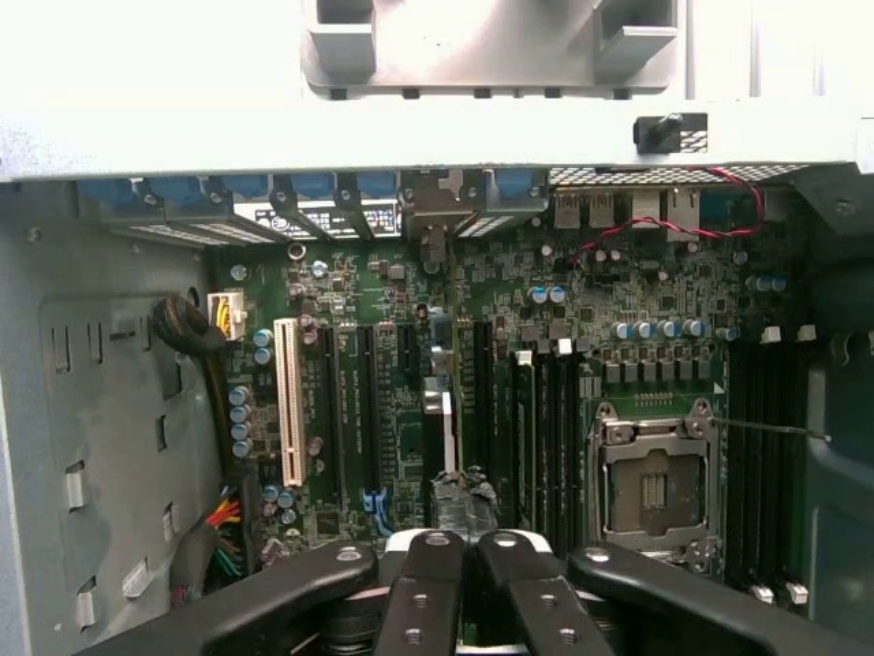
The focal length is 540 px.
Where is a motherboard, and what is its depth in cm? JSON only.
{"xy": [548, 362], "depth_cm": 28.5}
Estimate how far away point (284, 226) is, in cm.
22.7
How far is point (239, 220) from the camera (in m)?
0.190
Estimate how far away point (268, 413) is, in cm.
28.5
